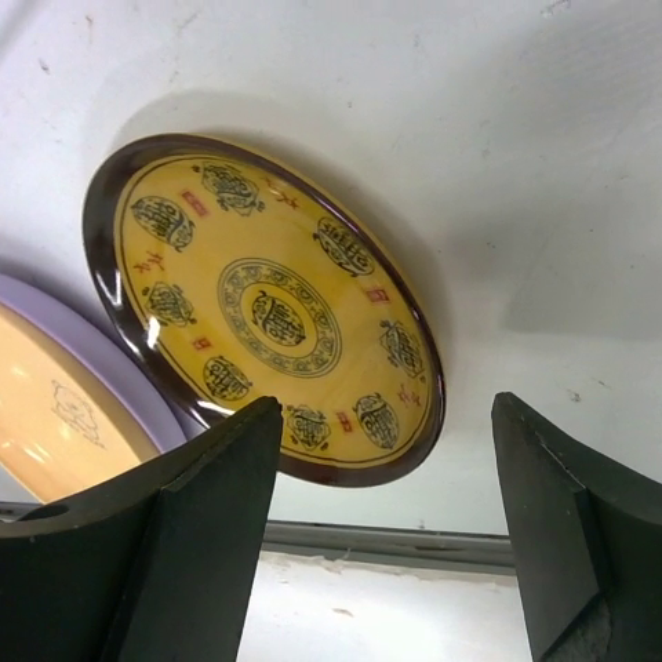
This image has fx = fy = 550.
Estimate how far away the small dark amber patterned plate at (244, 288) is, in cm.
18.4
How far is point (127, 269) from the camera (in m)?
0.213
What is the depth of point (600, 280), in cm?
14.4
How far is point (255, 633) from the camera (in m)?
0.478
